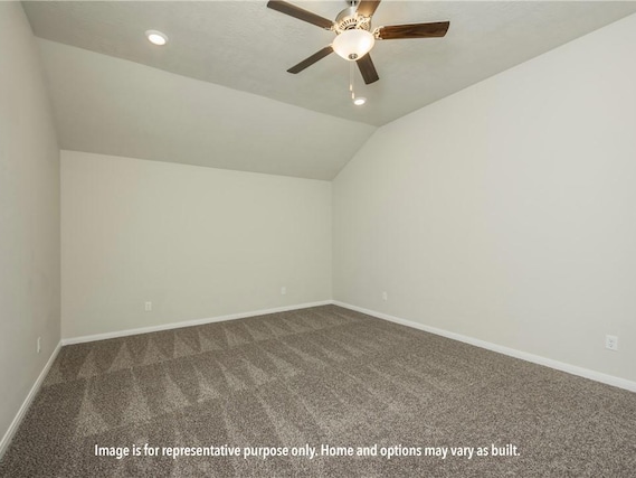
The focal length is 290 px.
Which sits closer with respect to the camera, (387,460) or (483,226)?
(387,460)

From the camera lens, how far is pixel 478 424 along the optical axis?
1914mm

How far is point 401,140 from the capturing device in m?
4.17

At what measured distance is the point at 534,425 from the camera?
6.24 ft

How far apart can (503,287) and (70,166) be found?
16.9 feet

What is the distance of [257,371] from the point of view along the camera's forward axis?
273 centimetres

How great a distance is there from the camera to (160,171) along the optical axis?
4042 millimetres

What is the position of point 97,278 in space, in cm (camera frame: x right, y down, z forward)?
(-275, 49, 363)

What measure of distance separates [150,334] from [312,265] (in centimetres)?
272

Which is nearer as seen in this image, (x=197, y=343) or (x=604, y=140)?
(x=604, y=140)

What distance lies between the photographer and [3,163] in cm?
176

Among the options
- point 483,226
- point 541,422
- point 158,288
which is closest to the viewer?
point 541,422

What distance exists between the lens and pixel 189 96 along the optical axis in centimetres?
328

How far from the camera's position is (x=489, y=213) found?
10.5 ft

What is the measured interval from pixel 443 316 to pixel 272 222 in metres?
2.95

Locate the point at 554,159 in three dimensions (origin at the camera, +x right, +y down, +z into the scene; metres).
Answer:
(2.20, -0.74, 2.72)

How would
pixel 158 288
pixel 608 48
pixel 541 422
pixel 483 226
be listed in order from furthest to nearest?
pixel 158 288 > pixel 483 226 > pixel 608 48 > pixel 541 422

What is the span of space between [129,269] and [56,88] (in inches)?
83.0

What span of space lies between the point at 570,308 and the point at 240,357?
124 inches

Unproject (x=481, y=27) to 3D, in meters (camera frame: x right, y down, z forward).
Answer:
(1.34, -1.73, 2.40)

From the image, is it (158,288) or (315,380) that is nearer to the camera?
(315,380)

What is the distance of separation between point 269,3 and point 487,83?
2629 millimetres

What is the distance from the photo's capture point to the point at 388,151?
4.38 meters
